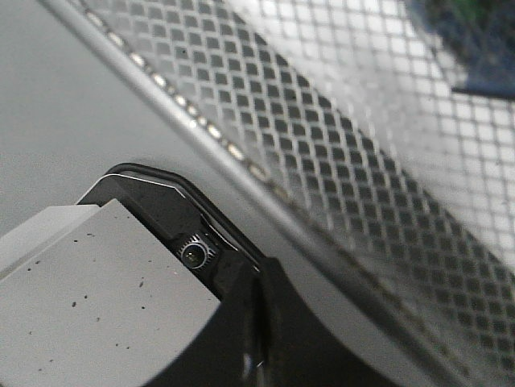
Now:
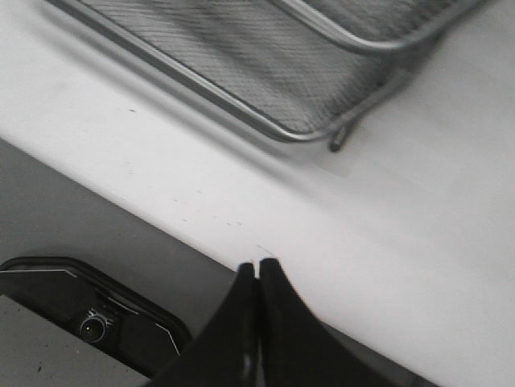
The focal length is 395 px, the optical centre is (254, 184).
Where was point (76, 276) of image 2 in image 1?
[184, 196]
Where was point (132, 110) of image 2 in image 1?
out of view
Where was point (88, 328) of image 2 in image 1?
[190, 253]
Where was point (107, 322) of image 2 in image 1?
[209, 252]
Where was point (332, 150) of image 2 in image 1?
out of view
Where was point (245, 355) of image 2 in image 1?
on the gripper
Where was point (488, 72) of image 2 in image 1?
out of view
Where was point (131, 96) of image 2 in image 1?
out of view
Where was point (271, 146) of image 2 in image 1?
out of view
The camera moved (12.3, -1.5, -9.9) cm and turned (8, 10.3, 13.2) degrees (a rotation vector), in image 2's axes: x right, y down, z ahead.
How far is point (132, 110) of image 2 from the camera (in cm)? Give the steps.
In image 1: out of view, so can't triangulate
Depth by eye ≈ 29.2 cm
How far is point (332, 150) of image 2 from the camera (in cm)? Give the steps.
In image 1: out of view, so can't triangulate
Depth by eye ≈ 30.2 cm
